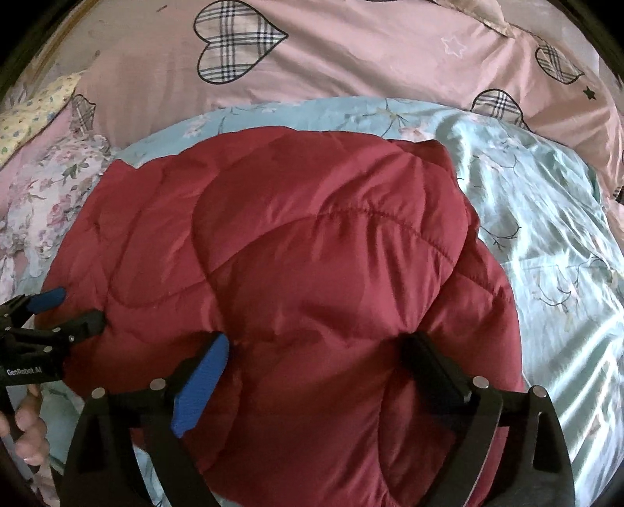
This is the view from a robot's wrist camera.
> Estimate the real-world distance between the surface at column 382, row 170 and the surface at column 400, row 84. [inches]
14.9 in
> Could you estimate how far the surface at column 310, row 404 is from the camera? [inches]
3.3 in
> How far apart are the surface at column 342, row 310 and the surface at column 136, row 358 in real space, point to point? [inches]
4.5 in
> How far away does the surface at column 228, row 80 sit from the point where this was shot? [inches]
14.0 in
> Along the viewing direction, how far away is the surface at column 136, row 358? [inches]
3.8 in
